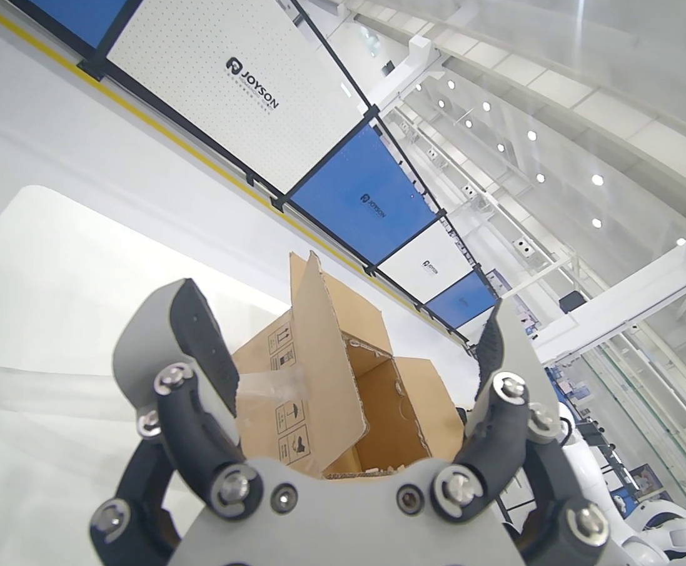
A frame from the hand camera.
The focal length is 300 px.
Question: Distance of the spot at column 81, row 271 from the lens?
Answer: Around 40.5 centimetres.

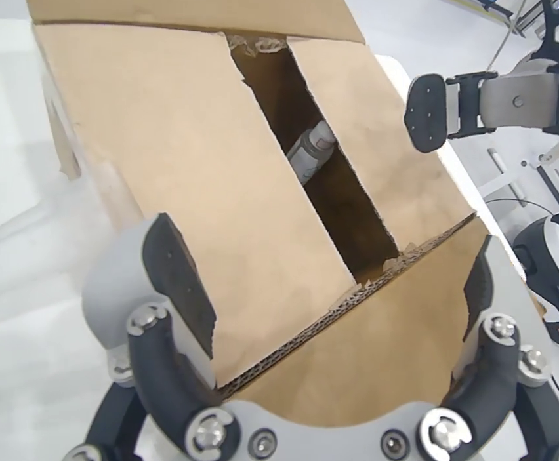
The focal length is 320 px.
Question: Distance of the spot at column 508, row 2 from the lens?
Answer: Around 349.1 centimetres.

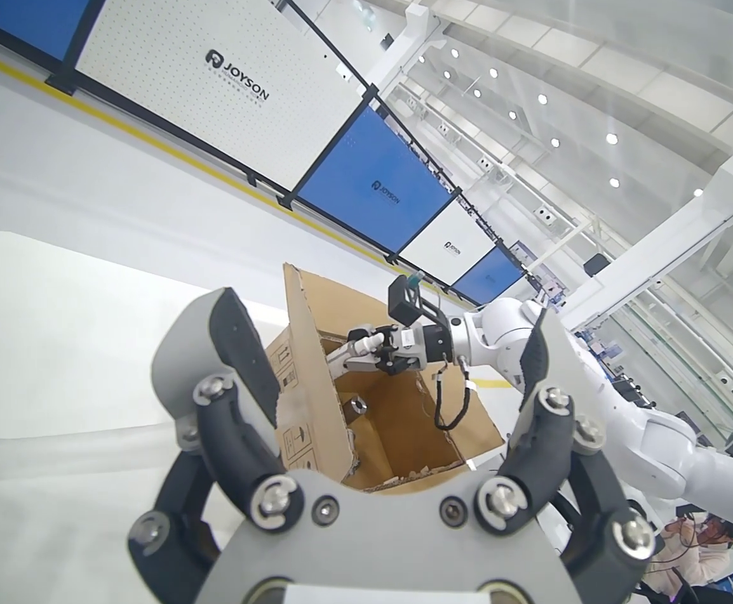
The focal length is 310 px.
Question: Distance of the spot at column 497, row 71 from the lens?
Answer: Around 566.9 centimetres.

